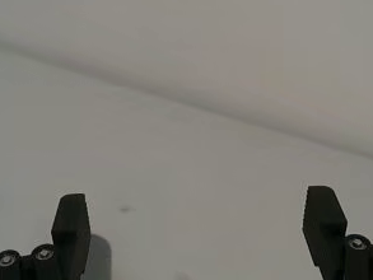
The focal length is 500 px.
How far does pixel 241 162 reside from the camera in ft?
1.34

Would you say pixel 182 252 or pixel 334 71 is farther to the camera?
pixel 334 71

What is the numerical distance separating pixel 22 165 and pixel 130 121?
0.346 ft

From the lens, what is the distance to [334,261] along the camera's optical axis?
151 mm

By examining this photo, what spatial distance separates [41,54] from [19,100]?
104mm

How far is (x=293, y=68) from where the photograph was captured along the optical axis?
1.441 feet

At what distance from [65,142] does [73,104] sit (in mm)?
54

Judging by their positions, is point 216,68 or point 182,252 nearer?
point 182,252

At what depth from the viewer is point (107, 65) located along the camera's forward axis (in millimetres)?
495

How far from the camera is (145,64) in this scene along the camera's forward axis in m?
0.48

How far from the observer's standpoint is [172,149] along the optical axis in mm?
407

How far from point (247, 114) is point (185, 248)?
0.635ft

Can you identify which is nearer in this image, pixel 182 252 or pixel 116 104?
pixel 182 252

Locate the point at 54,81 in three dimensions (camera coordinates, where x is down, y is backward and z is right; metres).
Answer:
(-0.053, -0.454, -0.120)

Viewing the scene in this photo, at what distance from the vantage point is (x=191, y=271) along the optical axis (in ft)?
1.01

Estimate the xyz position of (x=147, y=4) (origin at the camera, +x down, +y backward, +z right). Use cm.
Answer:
(-12.1, -44.7, -3.5)

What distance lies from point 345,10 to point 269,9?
61 millimetres

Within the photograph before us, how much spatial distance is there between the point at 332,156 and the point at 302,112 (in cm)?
4.9

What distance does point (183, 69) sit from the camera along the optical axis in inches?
18.62

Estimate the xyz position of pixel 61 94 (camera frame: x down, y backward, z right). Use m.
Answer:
(-0.040, -0.440, -0.110)

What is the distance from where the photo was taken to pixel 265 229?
13.77 inches
